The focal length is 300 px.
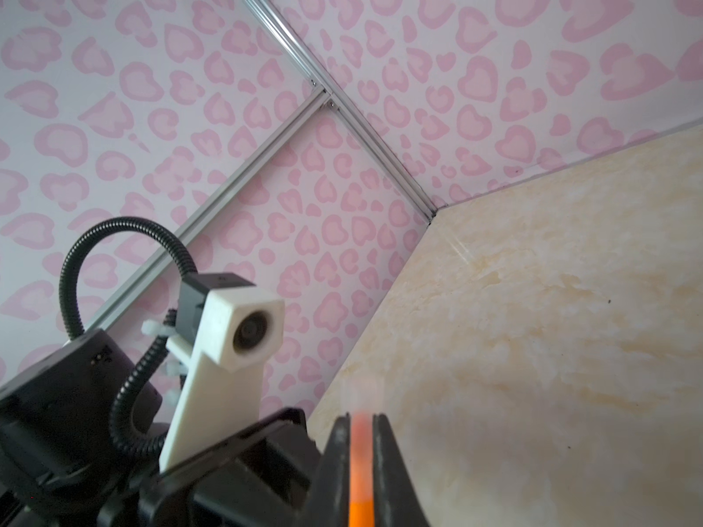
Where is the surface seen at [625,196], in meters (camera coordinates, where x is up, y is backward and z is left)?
(0.079, -0.360, -0.343)

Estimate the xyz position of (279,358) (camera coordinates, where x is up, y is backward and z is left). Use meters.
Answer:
(-0.197, -0.657, 0.159)

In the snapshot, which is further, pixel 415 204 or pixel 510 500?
pixel 415 204

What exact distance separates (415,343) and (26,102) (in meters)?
0.75

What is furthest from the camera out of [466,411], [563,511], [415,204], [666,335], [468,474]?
[415,204]

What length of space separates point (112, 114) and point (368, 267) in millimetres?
590

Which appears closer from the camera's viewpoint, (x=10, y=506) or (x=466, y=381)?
(x=10, y=506)

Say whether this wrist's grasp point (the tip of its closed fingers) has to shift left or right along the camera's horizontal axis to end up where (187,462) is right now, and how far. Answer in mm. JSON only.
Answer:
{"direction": "left", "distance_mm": 76}

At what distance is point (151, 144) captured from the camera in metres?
0.58

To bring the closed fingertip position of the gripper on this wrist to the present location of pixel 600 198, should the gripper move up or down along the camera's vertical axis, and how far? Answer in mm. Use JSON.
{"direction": "up", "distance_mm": 133}

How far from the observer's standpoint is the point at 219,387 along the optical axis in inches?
5.72

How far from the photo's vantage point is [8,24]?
1.649 ft

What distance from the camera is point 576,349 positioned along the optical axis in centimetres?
28.8

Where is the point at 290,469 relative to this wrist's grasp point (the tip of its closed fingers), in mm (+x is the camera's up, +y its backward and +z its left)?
(-38, -42, 29)

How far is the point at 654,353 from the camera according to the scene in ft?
0.79

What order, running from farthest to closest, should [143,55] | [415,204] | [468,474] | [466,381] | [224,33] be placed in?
[415,204]
[224,33]
[143,55]
[466,381]
[468,474]

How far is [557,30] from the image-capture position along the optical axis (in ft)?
1.30

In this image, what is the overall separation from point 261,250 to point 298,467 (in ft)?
1.84

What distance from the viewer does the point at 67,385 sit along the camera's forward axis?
0.16 meters

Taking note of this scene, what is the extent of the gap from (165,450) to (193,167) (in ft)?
1.94

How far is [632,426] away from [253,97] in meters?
0.77

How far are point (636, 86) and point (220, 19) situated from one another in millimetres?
757

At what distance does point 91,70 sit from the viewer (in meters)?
0.55

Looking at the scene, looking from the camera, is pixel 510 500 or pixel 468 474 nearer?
pixel 510 500

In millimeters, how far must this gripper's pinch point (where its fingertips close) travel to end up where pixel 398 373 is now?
397

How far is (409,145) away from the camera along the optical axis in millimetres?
714

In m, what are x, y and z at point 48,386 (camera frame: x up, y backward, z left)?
(-0.058, -0.151, 0.152)
